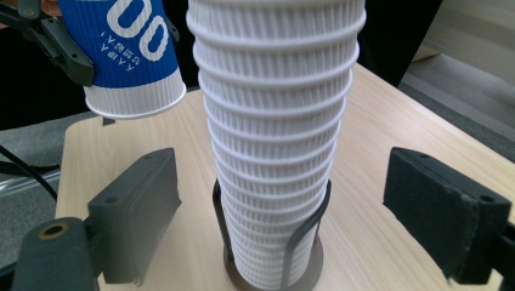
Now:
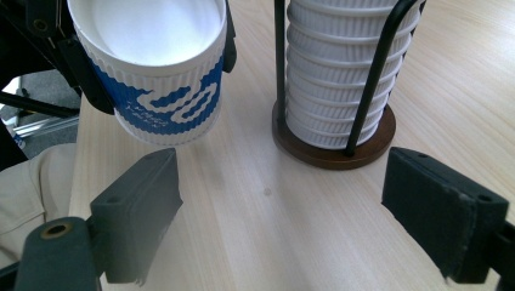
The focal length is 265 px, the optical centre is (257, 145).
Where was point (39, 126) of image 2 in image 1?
[3, 187]
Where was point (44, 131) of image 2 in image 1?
[9, 192]
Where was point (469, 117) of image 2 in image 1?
[383, 243]
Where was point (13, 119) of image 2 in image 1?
out of view
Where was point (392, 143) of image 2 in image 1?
[322, 275]
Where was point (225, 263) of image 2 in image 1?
out of view
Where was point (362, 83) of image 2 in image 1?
[282, 261]
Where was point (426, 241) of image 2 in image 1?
on the gripper
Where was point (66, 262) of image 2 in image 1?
on the gripper
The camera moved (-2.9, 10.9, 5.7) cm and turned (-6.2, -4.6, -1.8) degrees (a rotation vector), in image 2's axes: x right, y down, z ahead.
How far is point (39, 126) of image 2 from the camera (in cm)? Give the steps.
Same point in image 1: (3, 187)
Lens distortion: small
Corrected for the turn = (3, 187) rotated by (6.2, 4.6, 1.8) degrees = (42, 149)
Disparity in y = 149 − 126 = 23 px
Pixels from centre = 149 − 145 = 4 px
Depth = (focal length × move down − pixels from centre × move ahead) ÷ disparity = (265 × 10.9 − 4 × 5.7) ÷ 23 = (2888.5 − 22.8) ÷ 23 = 2865.7 ÷ 23 = 124.6 cm
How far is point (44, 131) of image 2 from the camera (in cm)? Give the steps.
Same point in image 1: (9, 192)
Lens distortion: small
Corrected for the turn = (9, 192) rotated by (6.2, 4.6, 1.8) degrees = (48, 154)
Disparity in y = 154 − 131 = 23 px
Pixels from centre = 154 − 145 = 9 px
Depth = (focal length × move down − pixels from centre × move ahead) ÷ disparity = (265 × 10.9 − 9 × 5.7) ÷ 23 = (2888.5 − 51.3) ÷ 23 = 2837.2 ÷ 23 = 123.4 cm
